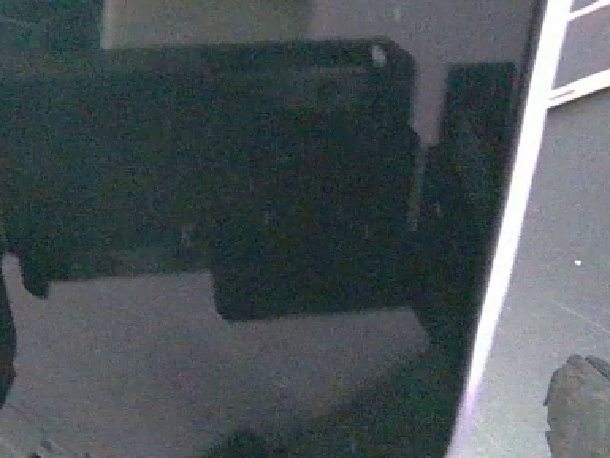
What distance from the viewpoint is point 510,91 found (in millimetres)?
80

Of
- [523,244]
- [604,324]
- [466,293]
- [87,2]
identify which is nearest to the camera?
[87,2]

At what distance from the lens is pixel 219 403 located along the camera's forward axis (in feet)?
0.317

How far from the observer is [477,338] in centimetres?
9.9

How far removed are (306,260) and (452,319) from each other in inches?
0.99

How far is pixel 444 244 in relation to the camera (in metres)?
0.090

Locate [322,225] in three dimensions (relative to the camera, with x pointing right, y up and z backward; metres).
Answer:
(0.002, 0.001, -0.085)

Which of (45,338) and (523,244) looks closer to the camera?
(45,338)

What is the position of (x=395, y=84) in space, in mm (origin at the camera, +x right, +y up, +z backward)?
(11, 18, -77)

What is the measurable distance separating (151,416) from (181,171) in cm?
4.0

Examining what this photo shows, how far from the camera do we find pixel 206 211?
0.081 metres

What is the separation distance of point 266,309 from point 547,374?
32.3 centimetres

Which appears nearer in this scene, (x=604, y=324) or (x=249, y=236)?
(x=249, y=236)

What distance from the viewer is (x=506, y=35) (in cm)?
7.6

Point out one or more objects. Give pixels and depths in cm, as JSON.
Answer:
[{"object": "dark screen", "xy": [186, 111], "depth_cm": 7.4}]

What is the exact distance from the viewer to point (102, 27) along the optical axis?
0.067 meters

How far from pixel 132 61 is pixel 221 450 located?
2.48 inches

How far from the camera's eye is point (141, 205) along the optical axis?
0.259 feet
